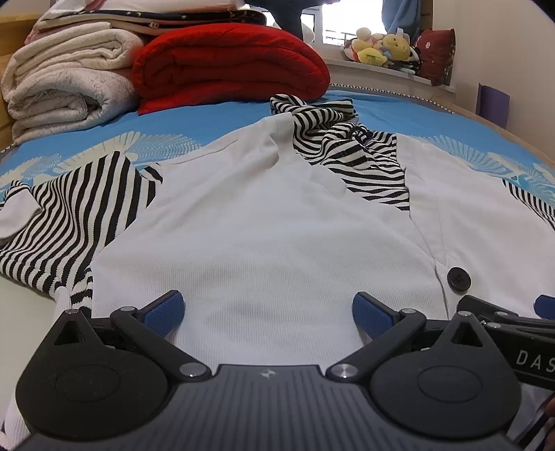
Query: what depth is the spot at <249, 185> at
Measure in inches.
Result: 10.2
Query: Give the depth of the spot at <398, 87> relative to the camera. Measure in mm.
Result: 1127
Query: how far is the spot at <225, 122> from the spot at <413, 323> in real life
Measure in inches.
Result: 20.5
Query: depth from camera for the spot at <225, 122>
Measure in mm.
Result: 504
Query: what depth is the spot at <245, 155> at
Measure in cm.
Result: 30.4
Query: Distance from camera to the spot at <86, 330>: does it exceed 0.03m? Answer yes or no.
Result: Yes
